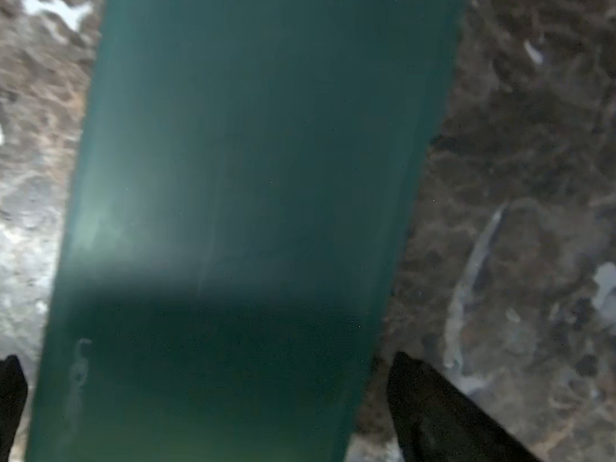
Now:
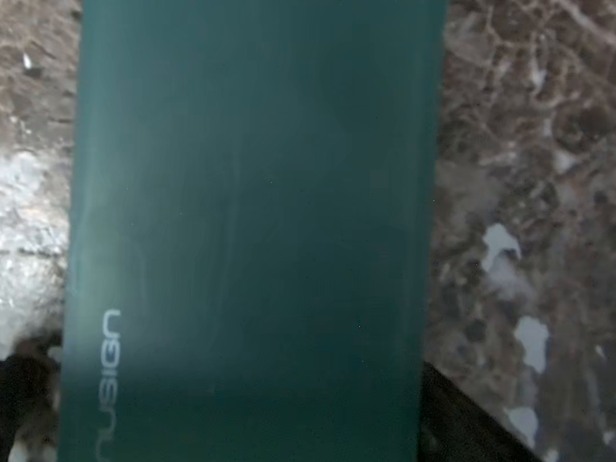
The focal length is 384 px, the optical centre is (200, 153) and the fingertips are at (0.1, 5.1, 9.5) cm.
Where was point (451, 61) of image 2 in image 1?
[556, 105]
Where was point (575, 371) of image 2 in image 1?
out of view
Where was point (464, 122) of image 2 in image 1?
[572, 165]
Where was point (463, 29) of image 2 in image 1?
[569, 72]
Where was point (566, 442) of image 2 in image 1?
out of view
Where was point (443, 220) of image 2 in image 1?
[551, 263]
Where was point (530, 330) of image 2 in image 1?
out of view
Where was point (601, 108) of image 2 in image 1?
out of view
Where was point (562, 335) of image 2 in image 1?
out of view
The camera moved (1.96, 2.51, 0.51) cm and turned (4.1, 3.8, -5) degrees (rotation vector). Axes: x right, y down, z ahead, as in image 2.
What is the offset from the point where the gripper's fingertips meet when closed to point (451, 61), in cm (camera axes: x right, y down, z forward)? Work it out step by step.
Same point in image 1: (556, 105)
Lens distortion: small
Without the rotation = (556, 105) rotated by (-4.1, -3.8, 5) degrees = (512, 163)
Shift in y = 163 - 61 = 102 px
Pixels from centre = 163 - 153 = 10 px
Depth = (focal length * move down - pixels from centre * move ahead) / shift = (384 * 2.51 - 10 * 0.51) / 102 = (963.84 - 5.1) / 102 = 958.74 / 102 = 9.4 cm
Right of the camera ≈ 6.2 cm
Down from the camera ≈ -2.1 cm
Offset = (right, down, depth) - fingertips = (6.2, -2.1, 9.4) - (0.1, 5.1, 9.5) = (6.1, -7.2, -0.1) cm
Is that point where the fingertips would close? no
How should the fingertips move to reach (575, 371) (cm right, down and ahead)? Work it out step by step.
Same point in image 1: out of view, so can't triangulate
Estimated depth ≈ 9.6 cm
Right of the camera ≈ 9.4 cm
Down from the camera ≈ 5.1 cm
Offset = (right, down, depth) - fingertips = (9.4, 5.1, 9.6) - (0.1, 5.1, 9.5) = (9.3, 0.0, 0.1) cm
Is that point where the fingertips would close? no
